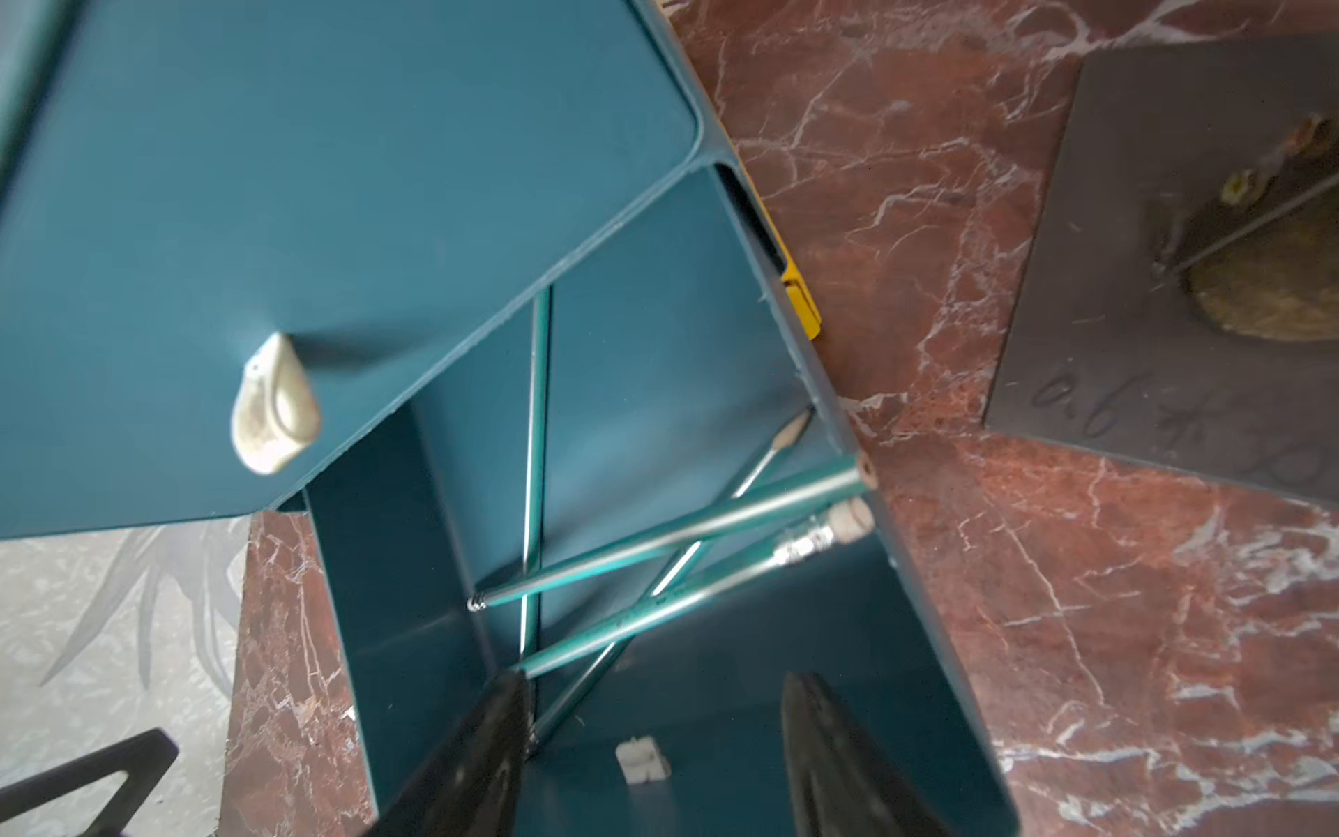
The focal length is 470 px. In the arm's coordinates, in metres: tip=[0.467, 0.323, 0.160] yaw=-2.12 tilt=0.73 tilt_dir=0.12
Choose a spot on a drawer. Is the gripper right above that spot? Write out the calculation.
Drawer: at (681, 373)
Going straight down, the gripper lands at: (808, 561)
Error right in the image ~ -0.027 m
Error up in the image ~ 0.073 m
Image right, in the arm's axes = (cos(yaw), sin(yaw)) = (cos(-2.12), sin(-2.12)) = (-0.522, -0.853)
Image up, in the arm's axes = (-sin(yaw), cos(yaw)) = (0.853, -0.522)
Move = error right * image right + error up * image up = -0.027 * (-0.522, -0.853) + 0.073 * (0.853, -0.522) = (0.076, -0.015) m
Target = tip + move = (0.467, 0.323) + (0.076, -0.015) = (0.543, 0.308) m
Distance to move = sqrt(0.076**2 + (-0.015)**2) = 0.077 m
Lined up (within 0.02 m)? 0.077 >= 0.02, so no
